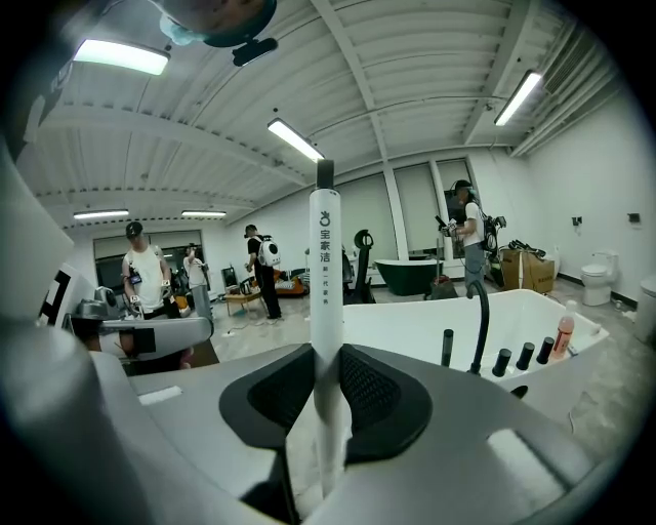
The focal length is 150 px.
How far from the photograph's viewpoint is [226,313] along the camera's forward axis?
2976 millimetres

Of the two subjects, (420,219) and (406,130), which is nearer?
(406,130)

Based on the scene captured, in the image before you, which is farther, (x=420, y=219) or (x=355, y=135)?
(x=420, y=219)

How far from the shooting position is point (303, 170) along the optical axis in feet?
9.75

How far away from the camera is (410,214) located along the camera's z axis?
280.0 cm

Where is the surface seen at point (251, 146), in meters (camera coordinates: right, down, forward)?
(-1.150, -1.775, 1.847)

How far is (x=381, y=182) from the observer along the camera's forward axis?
9.607 feet

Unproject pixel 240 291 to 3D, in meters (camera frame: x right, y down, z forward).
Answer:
(-1.751, 0.556, 2.812)

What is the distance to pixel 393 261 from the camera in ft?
8.91

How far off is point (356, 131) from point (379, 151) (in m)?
0.84

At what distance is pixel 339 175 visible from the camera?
3.21 meters

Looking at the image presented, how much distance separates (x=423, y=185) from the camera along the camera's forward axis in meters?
2.59

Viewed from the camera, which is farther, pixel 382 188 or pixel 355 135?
pixel 382 188

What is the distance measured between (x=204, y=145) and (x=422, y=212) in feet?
12.10

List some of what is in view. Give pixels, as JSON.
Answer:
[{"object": "slim white cleaning tool handle", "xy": [325, 297]}]

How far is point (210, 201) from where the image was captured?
294.3cm

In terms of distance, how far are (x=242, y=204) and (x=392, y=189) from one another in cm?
369.6

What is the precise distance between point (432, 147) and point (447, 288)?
8.550 ft
